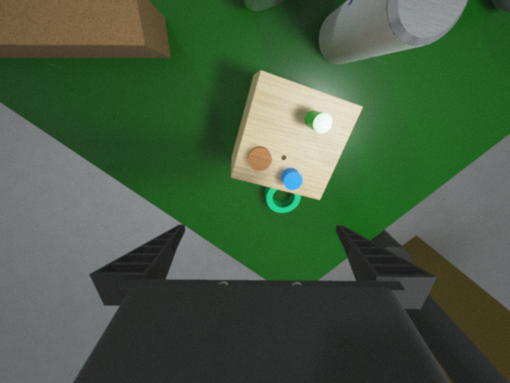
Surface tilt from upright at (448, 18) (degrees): 90°
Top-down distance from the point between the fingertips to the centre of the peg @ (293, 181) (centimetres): 4.1 cm
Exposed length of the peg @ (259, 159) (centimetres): 0.6 cm
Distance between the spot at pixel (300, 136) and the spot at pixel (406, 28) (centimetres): 10.6 cm
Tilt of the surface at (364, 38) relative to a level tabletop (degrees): 90°
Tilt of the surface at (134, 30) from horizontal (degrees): 0°
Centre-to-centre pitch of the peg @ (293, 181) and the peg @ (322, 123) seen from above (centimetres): 6.0 cm
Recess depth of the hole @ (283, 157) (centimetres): 0.6 cm
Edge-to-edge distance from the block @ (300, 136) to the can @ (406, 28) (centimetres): 3.9 cm
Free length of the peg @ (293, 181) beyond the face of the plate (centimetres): 1.4 cm
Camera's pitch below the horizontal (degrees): 65°
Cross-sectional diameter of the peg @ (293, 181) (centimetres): 2.0 cm
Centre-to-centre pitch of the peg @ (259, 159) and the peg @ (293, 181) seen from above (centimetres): 3.9 cm
